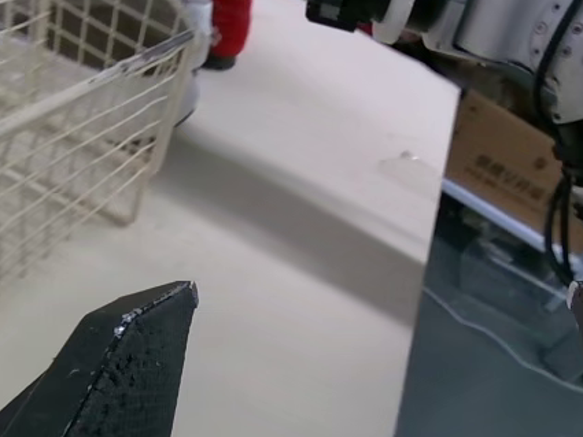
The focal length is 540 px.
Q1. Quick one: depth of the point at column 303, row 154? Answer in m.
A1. 0.39 m

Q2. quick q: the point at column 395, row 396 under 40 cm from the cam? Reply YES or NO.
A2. YES

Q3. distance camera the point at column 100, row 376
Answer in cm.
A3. 7 cm

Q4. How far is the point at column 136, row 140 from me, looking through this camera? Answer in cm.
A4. 27 cm

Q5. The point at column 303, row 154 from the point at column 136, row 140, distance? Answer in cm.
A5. 15 cm

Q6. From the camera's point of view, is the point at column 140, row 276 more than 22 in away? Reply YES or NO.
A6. NO

